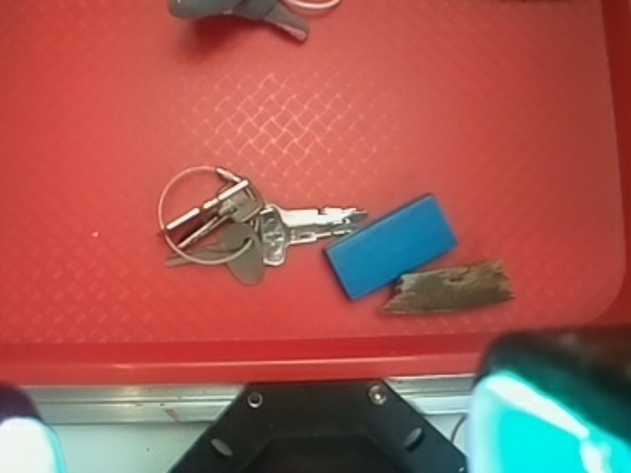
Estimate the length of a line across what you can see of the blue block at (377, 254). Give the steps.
Physical span ≈ 6.2 cm
Endpoints: (337, 276), (445, 219)
Span in pixels = √((445 − 337)² + (276 − 219)²) = 122 px
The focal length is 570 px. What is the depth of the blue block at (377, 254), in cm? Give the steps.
Distance = focal length × physical span / span in pixels = 570 × 6.2 / 122 = 29.0 cm
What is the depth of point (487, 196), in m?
0.303
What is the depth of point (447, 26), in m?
0.311
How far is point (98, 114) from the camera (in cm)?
30.3
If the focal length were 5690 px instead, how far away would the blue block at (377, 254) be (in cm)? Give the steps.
Distance = focal length × physical span / span in pixels = 5690 × 6.2 / 122 = 289.2 cm
